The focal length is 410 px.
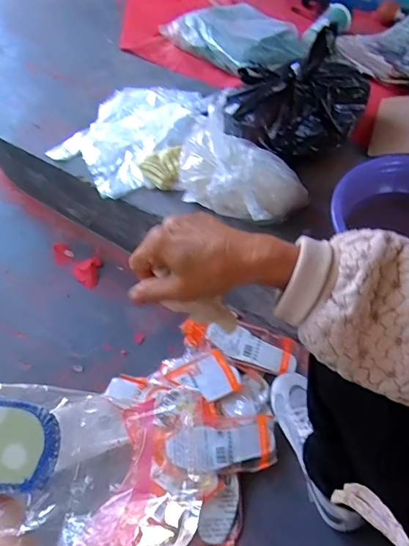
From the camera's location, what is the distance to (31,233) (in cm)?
95.3

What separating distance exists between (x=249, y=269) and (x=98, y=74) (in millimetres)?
934

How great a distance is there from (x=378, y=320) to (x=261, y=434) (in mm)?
462

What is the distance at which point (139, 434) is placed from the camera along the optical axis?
9.84 inches

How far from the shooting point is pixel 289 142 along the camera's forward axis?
801 millimetres

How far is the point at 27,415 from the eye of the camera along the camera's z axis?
0.812ft

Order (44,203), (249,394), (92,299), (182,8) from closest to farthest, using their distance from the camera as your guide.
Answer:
(249,394)
(92,299)
(44,203)
(182,8)

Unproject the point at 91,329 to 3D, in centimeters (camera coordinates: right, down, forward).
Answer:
(-22.4, 11.2, 82.6)

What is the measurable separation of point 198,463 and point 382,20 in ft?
4.126

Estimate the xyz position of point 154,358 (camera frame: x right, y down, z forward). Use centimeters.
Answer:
(-9.8, 16.6, 80.8)

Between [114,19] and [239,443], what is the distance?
3.823 feet

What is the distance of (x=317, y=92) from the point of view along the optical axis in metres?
0.793

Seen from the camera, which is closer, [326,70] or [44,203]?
[326,70]

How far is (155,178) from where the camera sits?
801mm

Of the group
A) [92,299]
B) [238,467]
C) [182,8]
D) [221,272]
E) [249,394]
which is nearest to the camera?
[221,272]

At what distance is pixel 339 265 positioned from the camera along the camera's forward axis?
305 millimetres

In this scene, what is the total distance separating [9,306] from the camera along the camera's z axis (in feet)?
2.787

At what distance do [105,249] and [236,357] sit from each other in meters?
0.386

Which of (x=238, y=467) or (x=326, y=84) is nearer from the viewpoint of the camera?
(x=238, y=467)

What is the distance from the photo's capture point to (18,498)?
23.7cm

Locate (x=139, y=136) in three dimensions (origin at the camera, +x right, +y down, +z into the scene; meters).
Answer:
(-0.137, -0.287, 0.875)

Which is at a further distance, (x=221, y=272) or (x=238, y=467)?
(x=238, y=467)

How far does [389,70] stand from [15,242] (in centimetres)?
93.7
